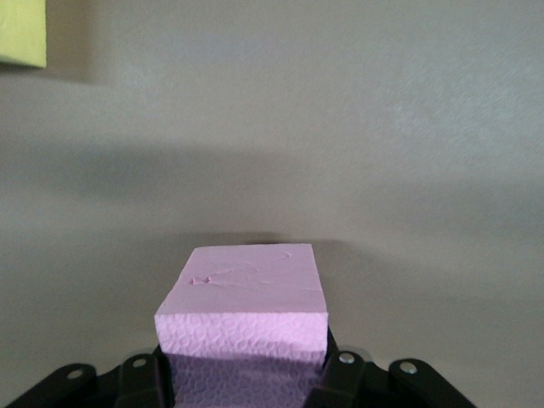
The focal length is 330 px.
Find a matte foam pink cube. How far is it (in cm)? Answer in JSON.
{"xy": [242, 301], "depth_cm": 11.7}
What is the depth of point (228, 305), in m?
0.114
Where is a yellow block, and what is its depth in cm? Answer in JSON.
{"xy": [21, 16], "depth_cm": 17.8}
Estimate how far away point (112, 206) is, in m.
0.213
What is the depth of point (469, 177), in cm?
18.9
